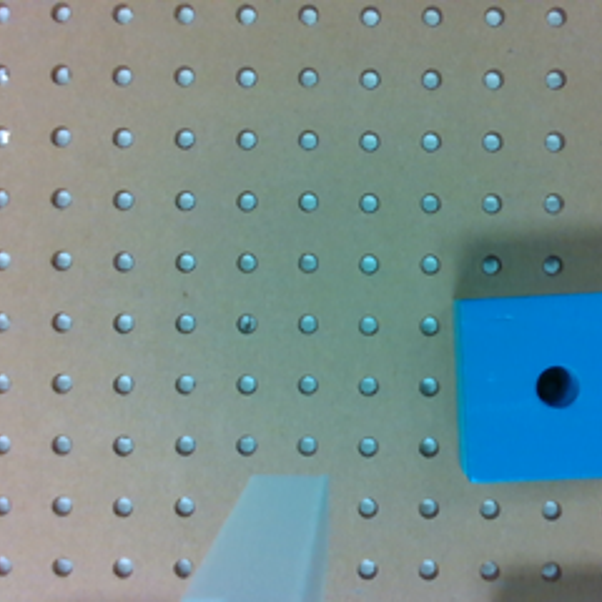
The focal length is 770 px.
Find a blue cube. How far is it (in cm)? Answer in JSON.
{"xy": [555, 369], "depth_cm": 38.3}
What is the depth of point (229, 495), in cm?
40.2
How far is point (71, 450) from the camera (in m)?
0.40
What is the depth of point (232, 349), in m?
0.41
